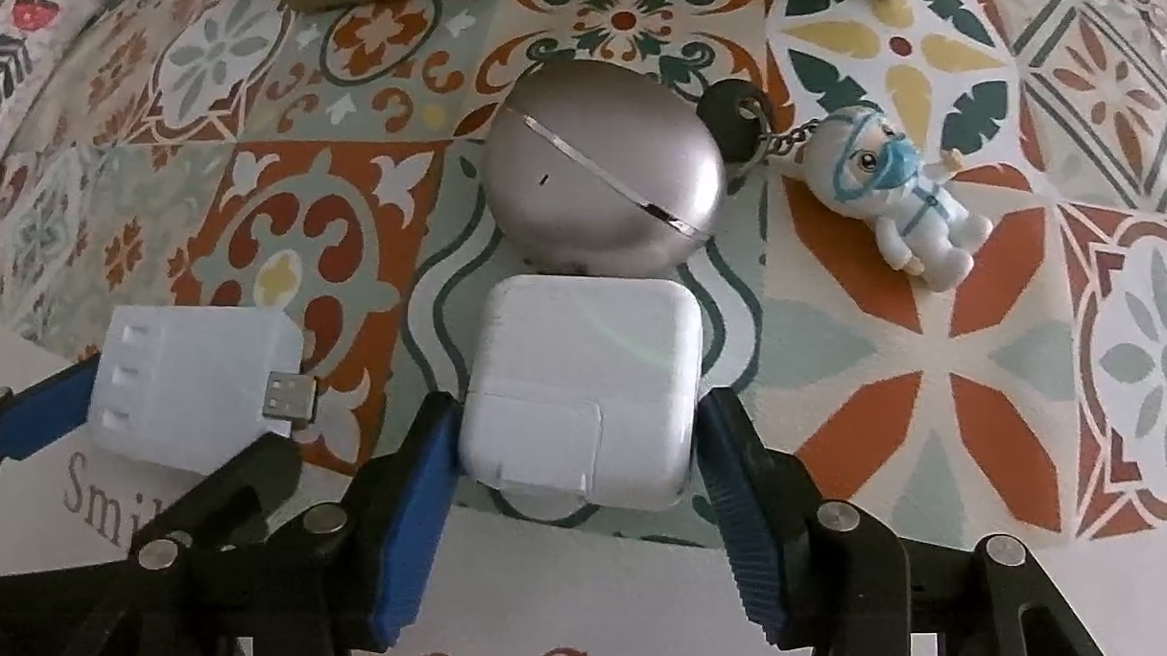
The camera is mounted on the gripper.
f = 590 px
Query: Should the small figurine go down or up in the frame in order to reach the white square power adapter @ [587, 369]?
A: down
B: up
Result: A: down
Query: Is the white square power adapter wider than a width of 86 millimetres?
A: Yes
B: No
Result: B: No
Query: Which side of the white square power adapter is the small figurine on in the image, left or right?
A: left
B: right
Result: B: right
